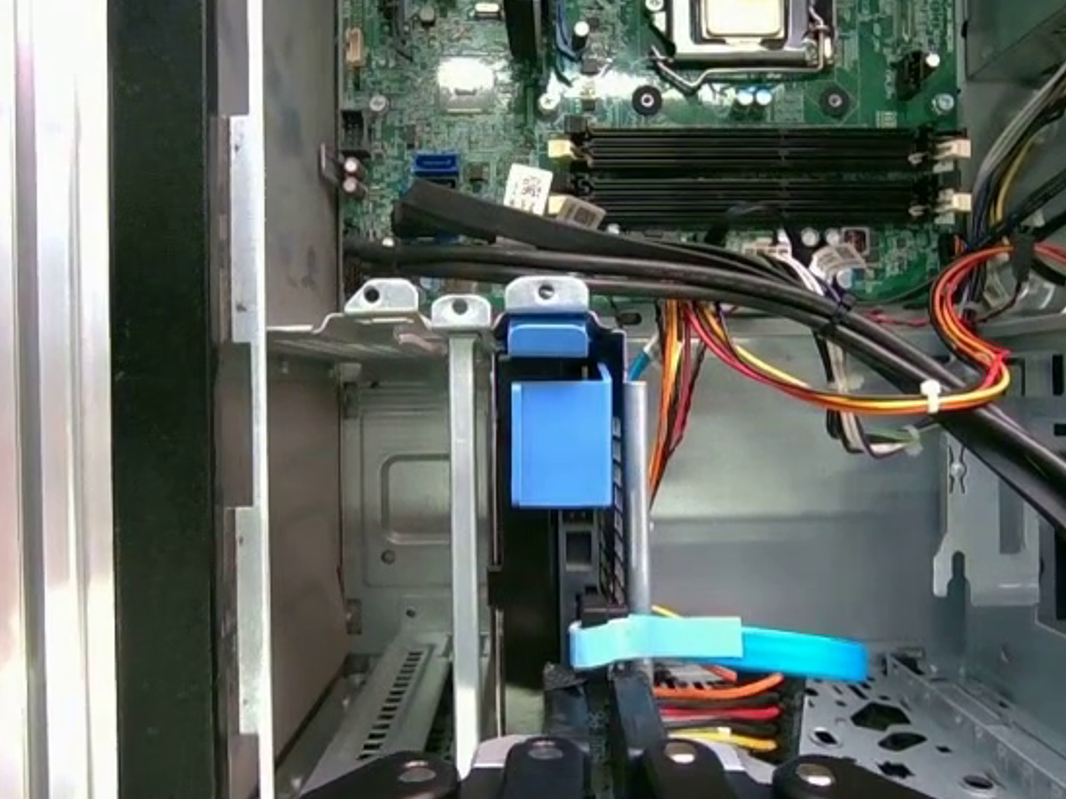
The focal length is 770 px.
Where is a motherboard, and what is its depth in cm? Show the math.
Position in the image: (687, 74)
Opposite edges: (341, 108), (956, 108)
Apparent size = 956 - 341 = 615 px
Physical size ~ 24.3 cm
Depth = focal length * physical size / apparent size = 770 * 24.3 / 615 = 30.4 cm
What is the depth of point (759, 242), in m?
0.281
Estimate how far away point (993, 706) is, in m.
0.277
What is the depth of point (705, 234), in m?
0.287
